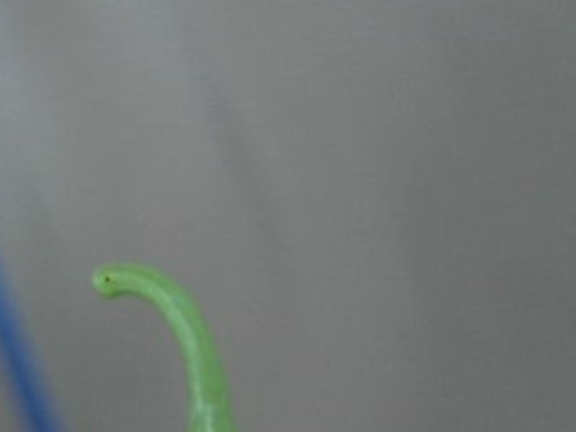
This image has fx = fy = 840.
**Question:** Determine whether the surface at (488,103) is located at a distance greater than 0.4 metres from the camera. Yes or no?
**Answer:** no

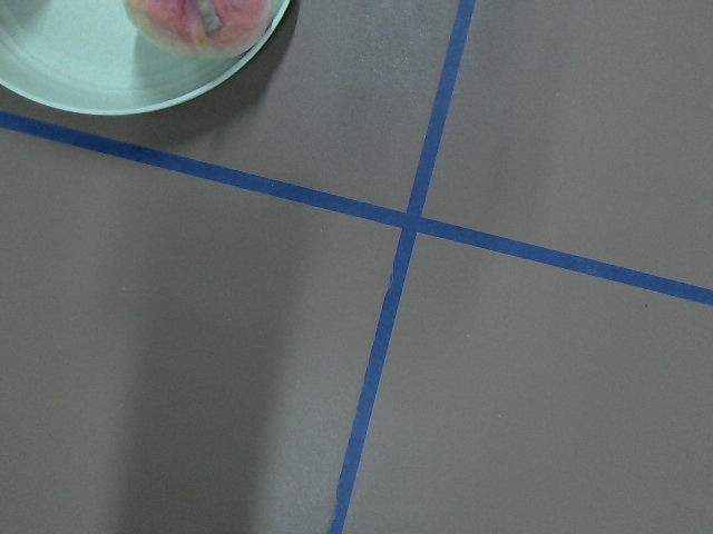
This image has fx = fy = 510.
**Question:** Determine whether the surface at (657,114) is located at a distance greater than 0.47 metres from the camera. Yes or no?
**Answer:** no

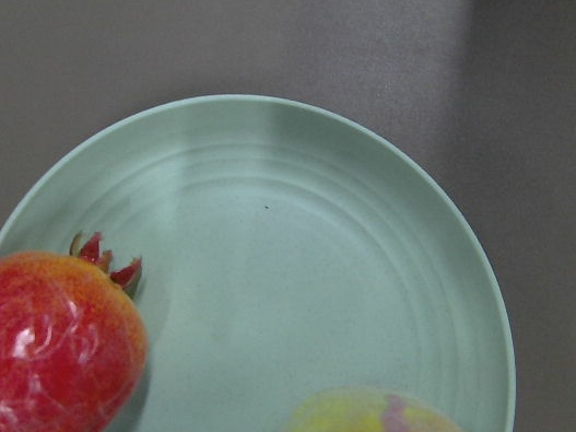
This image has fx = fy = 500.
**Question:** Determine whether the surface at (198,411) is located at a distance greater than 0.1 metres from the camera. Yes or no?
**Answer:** yes

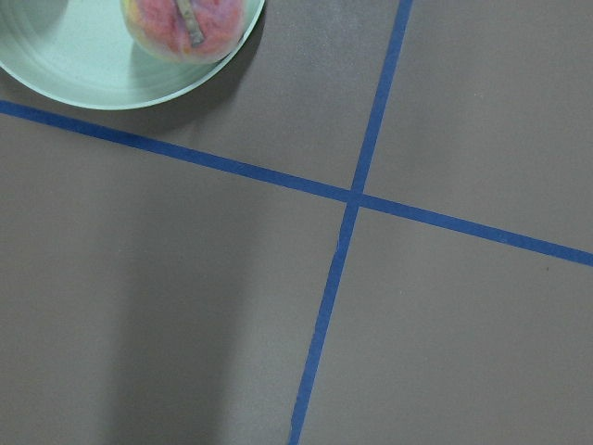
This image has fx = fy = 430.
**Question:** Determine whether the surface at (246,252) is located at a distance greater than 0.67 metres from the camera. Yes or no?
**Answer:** no

